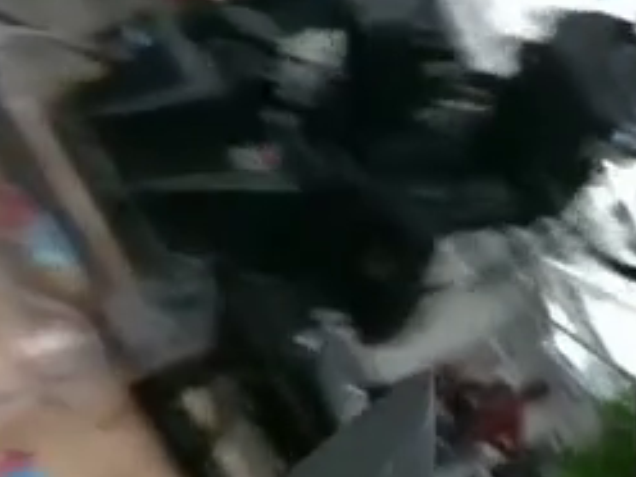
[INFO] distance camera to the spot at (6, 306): 49 cm
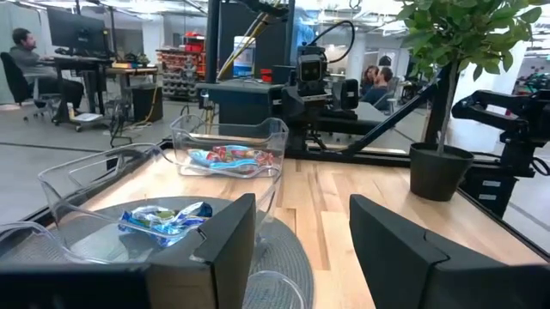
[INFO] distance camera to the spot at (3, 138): 284 cm
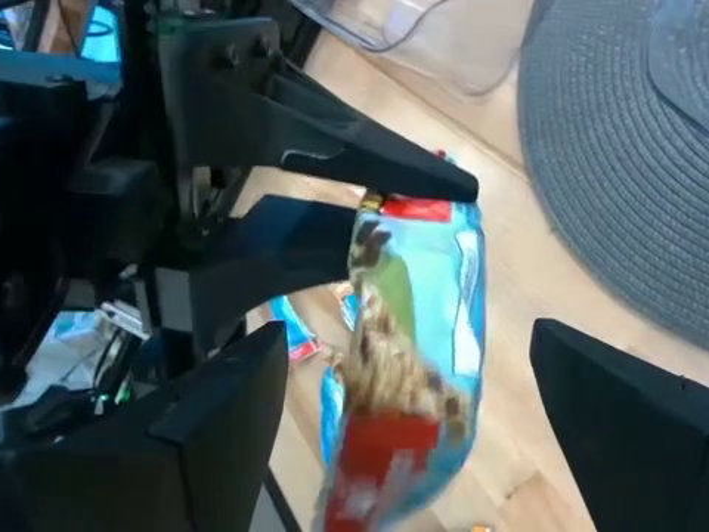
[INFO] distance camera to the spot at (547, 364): 10 cm
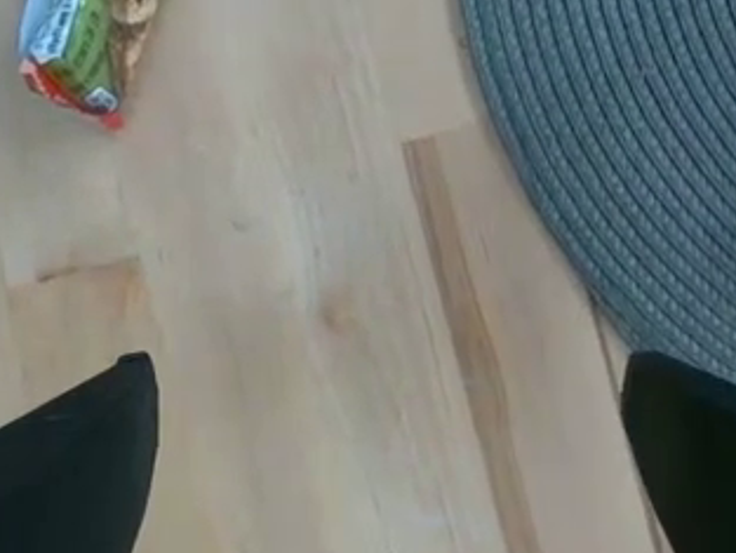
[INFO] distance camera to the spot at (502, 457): 24 cm
